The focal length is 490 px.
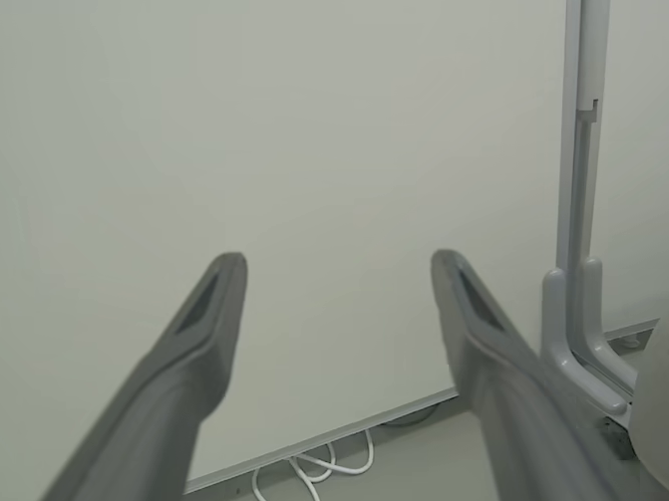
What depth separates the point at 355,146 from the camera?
0.61 meters

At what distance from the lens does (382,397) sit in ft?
2.47

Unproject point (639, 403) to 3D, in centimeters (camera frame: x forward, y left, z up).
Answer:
(56.7, -36.3, -18.3)

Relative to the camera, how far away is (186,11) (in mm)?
500

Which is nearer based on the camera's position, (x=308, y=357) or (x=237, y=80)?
(x=237, y=80)

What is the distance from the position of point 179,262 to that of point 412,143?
326mm

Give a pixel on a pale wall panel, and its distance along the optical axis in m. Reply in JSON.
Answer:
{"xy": [114, 85], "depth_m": 0.504}

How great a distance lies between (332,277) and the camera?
65.7 cm

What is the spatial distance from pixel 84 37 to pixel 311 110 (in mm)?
246

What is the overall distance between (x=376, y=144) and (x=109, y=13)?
12.81 inches

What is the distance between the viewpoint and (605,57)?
2.212 ft

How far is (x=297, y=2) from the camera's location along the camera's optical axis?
52.9cm

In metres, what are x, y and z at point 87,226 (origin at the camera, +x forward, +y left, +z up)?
(0.543, 0.270, 0.027)

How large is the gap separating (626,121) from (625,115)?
1.0 centimetres

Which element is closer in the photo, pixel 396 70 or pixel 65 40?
pixel 65 40

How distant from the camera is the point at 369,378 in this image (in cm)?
73.3

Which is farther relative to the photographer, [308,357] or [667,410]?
[308,357]

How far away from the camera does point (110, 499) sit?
0.196 ft
